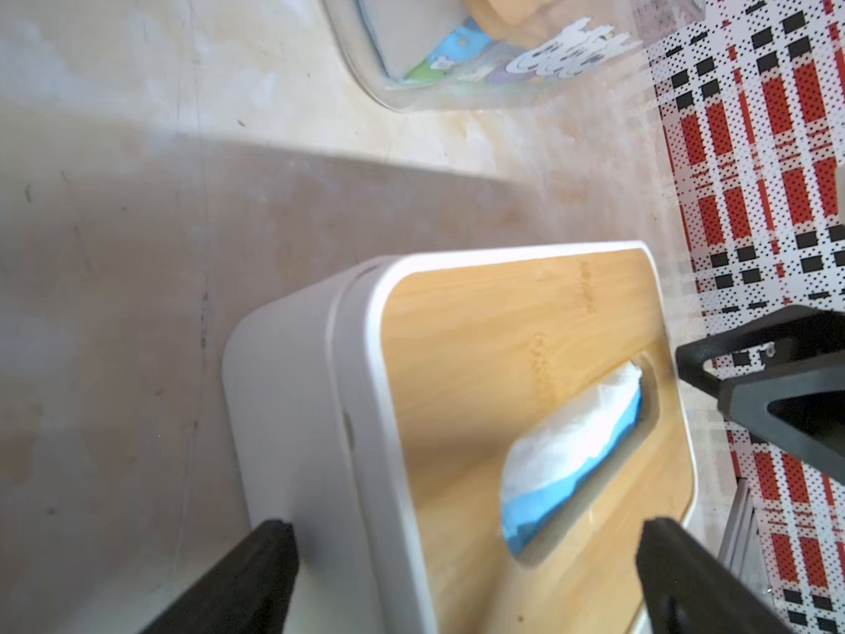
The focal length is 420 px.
Q1. So in this frame, is the tissue paper at (570,443) off to the left or the right of the gripper?
A1. Right.

Q2. What camera-frame translation would place the tissue box at (480,338) exactly where the tissue paper at (570,443) is (left/right, up/down, forward/back)? Answer in centimetres.
A2. 2.9 centimeters right, 3.3 centimeters down, 2.9 centimeters forward.

